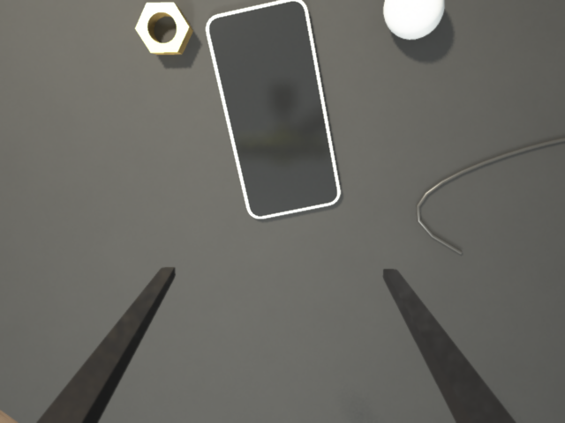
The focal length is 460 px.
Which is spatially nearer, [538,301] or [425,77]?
[425,77]

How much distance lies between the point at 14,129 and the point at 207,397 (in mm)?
271

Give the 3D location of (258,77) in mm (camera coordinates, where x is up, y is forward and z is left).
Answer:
(98, 333, 18)

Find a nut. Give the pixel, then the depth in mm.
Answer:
(150, 22), 321 mm

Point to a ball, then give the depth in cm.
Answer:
(413, 17), 29.6 cm

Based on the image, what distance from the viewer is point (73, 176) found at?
0.36 metres

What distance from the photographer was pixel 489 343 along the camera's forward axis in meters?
0.39

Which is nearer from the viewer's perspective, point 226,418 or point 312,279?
point 312,279

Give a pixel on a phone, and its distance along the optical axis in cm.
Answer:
(274, 107), 33.8 cm

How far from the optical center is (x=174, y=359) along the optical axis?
15.61 inches

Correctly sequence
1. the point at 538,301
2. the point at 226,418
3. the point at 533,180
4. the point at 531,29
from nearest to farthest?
the point at 531,29 → the point at 533,180 → the point at 538,301 → the point at 226,418

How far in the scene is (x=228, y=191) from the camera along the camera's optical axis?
0.36 metres

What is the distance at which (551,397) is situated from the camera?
0.41 metres

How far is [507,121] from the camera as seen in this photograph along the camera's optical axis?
0.35 meters

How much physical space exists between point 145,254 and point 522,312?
318 mm

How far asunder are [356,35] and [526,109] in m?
0.14

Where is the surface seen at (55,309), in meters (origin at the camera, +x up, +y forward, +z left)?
(-0.083, 0.385, 0.191)

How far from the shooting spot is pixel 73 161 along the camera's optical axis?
35.6 cm

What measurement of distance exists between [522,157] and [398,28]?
0.469 feet

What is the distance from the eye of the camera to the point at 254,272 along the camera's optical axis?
1.238ft
